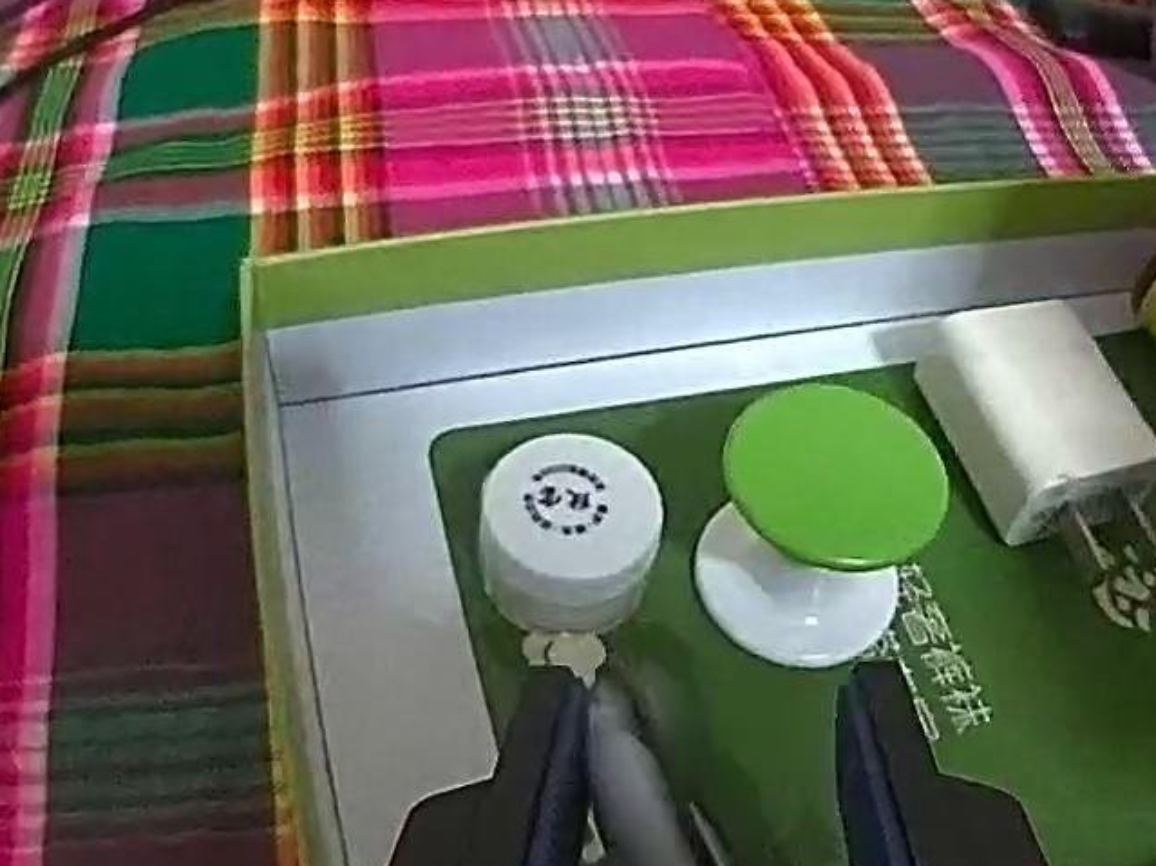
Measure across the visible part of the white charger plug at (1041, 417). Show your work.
Actual size ≈ 4.1 cm
Edge pixels: (983, 310), (1092, 510)
Size in pixels = √((1092 - 983)² + (510 - 310)²) = 228 px
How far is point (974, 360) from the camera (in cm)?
19.3
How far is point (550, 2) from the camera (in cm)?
29.4
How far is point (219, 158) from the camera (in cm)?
22.9
